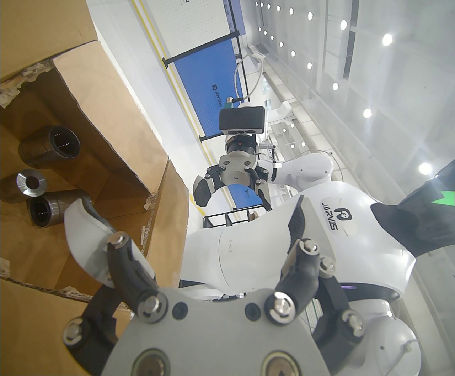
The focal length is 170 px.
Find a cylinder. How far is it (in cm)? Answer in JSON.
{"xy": [49, 145], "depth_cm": 22.3}
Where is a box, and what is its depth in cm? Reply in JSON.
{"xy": [75, 89], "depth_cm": 18.3}
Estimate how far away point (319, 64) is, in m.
4.924
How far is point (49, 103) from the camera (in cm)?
27.7
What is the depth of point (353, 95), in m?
4.396
